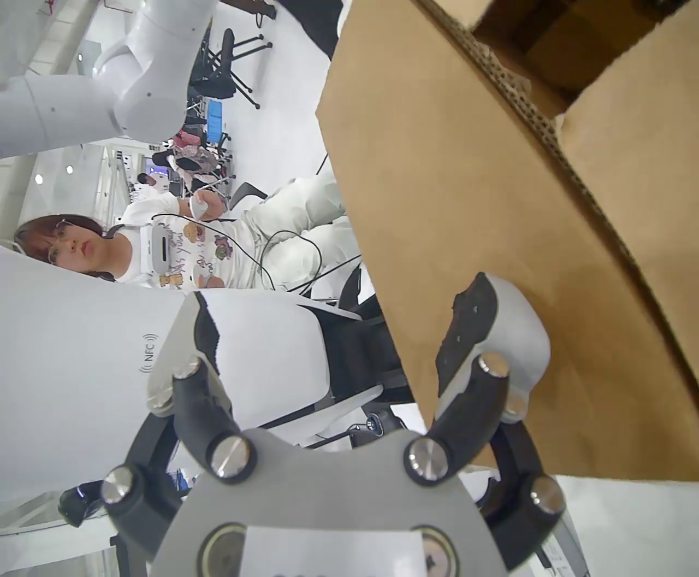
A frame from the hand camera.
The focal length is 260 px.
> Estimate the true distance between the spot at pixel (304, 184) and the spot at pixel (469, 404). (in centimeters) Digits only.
82.4
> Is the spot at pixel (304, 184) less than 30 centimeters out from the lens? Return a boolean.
False
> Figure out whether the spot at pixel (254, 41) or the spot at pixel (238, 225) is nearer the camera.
spot at pixel (238, 225)
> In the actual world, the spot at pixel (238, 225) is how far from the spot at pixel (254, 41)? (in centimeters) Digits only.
292.1
